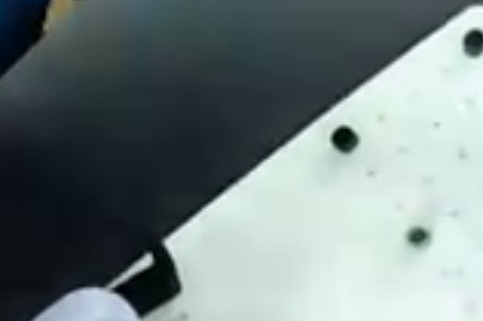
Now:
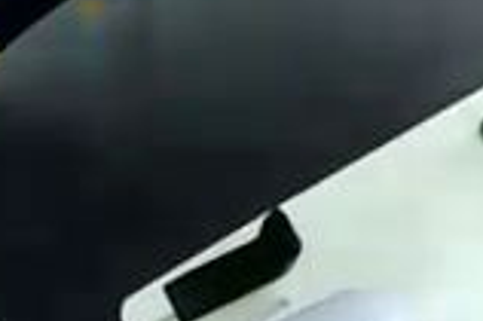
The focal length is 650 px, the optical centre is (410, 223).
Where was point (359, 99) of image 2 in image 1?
[234, 128]
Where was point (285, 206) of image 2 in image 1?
[168, 239]
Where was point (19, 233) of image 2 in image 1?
out of view
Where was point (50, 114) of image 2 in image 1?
out of view
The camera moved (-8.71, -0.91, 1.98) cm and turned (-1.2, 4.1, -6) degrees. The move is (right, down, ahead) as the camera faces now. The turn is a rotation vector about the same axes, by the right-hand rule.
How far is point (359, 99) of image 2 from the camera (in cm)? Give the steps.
Same point in image 1: (234, 128)
Lens distortion: too large to triangulate
Depth by eye ≈ 30.9 cm
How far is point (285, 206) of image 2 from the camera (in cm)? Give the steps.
Same point in image 1: (168, 239)
Lens distortion: too large to triangulate
Depth by eye ≈ 29.7 cm
